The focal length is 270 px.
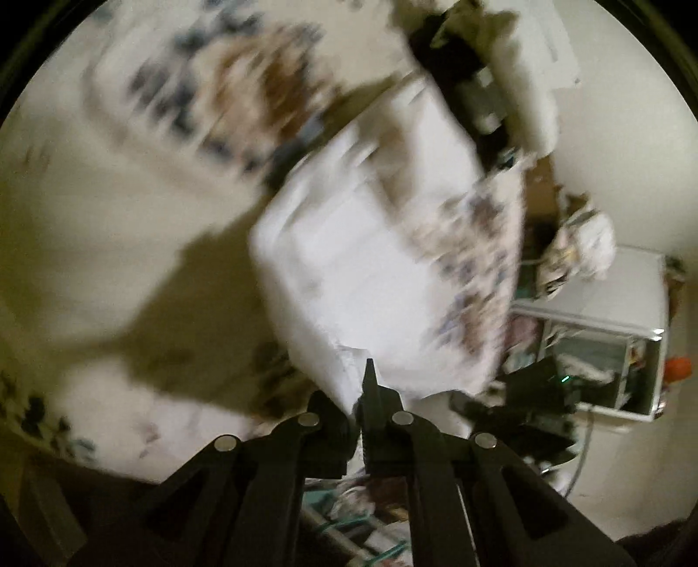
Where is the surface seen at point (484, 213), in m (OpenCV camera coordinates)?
(0.247, -0.149, 0.427)

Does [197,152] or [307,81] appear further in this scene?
[307,81]

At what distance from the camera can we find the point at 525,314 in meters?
2.355

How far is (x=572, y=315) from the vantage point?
194.7 cm

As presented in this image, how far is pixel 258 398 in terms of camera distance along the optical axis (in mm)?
176

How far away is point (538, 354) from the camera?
7.461ft

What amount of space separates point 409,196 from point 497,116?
0.272 meters

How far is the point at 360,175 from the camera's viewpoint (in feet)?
0.655

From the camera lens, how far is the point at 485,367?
56.3 cm

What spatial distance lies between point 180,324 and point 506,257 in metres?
0.661

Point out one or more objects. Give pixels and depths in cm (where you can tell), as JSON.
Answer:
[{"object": "pillows", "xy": [532, 87]}, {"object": "floral blanket", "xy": [109, 227]}, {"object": "white garment", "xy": [349, 271], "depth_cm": 21.0}]

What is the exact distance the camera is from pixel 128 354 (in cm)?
11.1

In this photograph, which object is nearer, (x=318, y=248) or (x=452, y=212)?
(x=318, y=248)

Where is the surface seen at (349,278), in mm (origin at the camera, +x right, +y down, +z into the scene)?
(0, -13, 212)

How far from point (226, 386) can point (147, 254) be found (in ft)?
0.321

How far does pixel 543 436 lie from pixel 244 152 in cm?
32.5

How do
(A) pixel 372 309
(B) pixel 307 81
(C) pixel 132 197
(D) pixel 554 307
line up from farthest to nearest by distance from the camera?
1. (D) pixel 554 307
2. (A) pixel 372 309
3. (B) pixel 307 81
4. (C) pixel 132 197

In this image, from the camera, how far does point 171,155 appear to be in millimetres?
106
